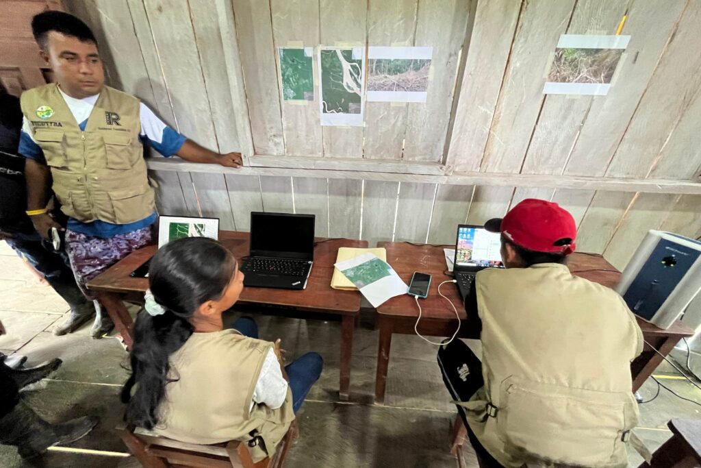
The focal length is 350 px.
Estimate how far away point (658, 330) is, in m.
1.19
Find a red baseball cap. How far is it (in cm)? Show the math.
Position in the image: (537, 227)
Edges: (487, 221), (576, 234)
Size in the image = sqrt((576 - 487)^2 + (234 - 221)^2) = 90 px
Actual size: about 25.2 cm
Distance = focal length * actual size / size in the image = 350 * 25.2 / 90 = 98.0 cm
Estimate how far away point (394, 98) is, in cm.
139.6
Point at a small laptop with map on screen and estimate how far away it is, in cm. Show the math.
Position in the image: (474, 255)
Edges: (461, 296), (484, 228)
Size in the image = sqrt((484 - 461)^2 + (296 - 228)^2) = 72 px
Actual size: about 29.3 cm
Distance = focal length * actual size / size in the image = 350 * 29.3 / 72 = 142.4 cm
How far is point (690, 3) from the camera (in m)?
1.16
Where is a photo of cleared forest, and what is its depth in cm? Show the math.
Position in the image: (584, 65)
Edges: (550, 68), (619, 59)
Size in the image = sqrt((619 - 550)^2 + (68 - 59)^2) = 70 px
Actual size: about 25.4 cm
Distance = focal length * actual size / size in the image = 350 * 25.4 / 70 = 127.0 cm
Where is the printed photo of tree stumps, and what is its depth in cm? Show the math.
Position in the image: (584, 64)
Edges: (543, 90), (630, 38)
Size in the image = sqrt((630 - 543)^2 + (90 - 38)^2) = 101 px
Actual size: about 36.5 cm
Distance = focal length * actual size / size in the image = 350 * 36.5 / 101 = 126.5 cm
